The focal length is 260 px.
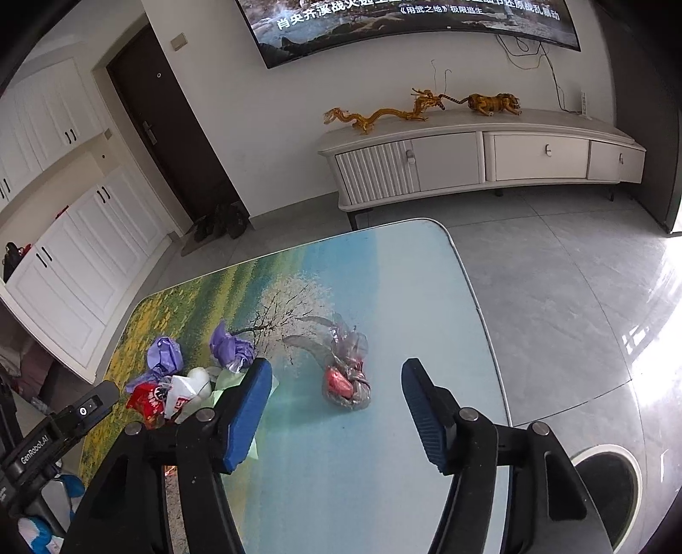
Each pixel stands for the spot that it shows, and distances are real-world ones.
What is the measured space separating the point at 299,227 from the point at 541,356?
1215 millimetres

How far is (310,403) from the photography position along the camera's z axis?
197mm

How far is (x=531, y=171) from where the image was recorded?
31.22 inches

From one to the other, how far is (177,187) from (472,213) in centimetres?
226.3

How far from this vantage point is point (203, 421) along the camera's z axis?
0.069 meters

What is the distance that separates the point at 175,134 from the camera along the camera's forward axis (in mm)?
1471

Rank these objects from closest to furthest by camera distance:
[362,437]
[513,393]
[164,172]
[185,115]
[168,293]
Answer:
[362,437] < [168,293] < [513,393] < [185,115] < [164,172]

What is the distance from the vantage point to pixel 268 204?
1.382 m

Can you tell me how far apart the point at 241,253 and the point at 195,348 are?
3.898ft

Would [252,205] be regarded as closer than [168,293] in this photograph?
No

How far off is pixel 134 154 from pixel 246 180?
131.2cm

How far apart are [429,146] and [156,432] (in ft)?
3.392

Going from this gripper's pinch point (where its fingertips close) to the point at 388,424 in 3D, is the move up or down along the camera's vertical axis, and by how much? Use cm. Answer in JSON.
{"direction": "down", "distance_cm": 5.4}

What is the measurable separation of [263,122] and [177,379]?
1.239m

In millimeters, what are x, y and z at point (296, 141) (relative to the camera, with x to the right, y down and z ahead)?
(-193, -739, 1079)

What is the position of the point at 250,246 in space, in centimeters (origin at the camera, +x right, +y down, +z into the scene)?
(-47.8, -27.7, 138.4)

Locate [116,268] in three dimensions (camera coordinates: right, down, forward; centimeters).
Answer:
(-164.8, -21.1, 144.1)

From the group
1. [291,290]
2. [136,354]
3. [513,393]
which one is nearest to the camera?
[291,290]

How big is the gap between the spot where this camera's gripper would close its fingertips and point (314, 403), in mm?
84

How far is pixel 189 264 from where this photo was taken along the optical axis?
5.109 feet

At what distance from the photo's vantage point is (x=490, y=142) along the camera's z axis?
2.453 feet

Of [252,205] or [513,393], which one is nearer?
[513,393]

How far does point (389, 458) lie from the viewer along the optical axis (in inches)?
5.91

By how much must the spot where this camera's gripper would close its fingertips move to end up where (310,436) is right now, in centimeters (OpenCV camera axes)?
(-2.1, 6.9, 4.9)

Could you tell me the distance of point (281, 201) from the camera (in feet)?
4.467

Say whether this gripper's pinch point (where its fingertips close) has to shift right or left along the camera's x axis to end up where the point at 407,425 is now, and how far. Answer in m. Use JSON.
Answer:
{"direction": "right", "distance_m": 0.048}

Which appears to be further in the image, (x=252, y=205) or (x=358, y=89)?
(x=252, y=205)
